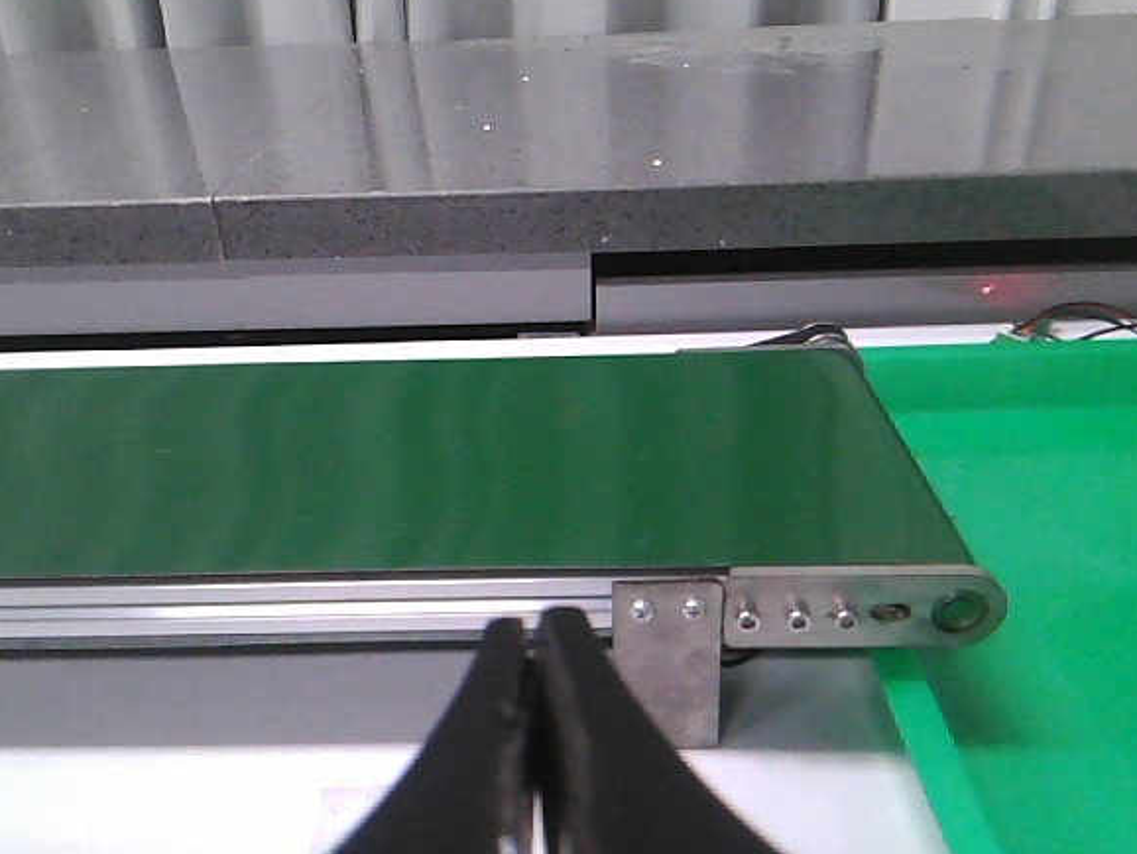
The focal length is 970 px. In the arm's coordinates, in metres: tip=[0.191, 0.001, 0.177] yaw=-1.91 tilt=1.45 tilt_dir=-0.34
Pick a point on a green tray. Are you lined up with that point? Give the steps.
Green tray: at (1033, 725)
Going straight down, the gripper lands: below the image
Offset right in the image ≈ 0.156 m
Offset up in the image ≈ 0.149 m
Image right, in the arm's axes = (cos(yaw), sin(yaw)) = (cos(-1.91), sin(-1.91)) = (-0.333, -0.943)
Image up, in the arm's axes = (-sin(yaw), cos(yaw)) = (0.943, -0.333)
Move = offset right × image right + offset up × image up = 0.156 × (-0.333, -0.943) + 0.149 × (0.943, -0.333) = (0.089, -0.197) m
Target = tip + move = (0.191, 0.001) + (0.089, -0.197) = (0.280, -0.196) m
Length of the move = √(0.089² + (-0.197)²) = 0.216 m
Lined up (within 0.02 m)? 0.216 ≥ 0.02, so no
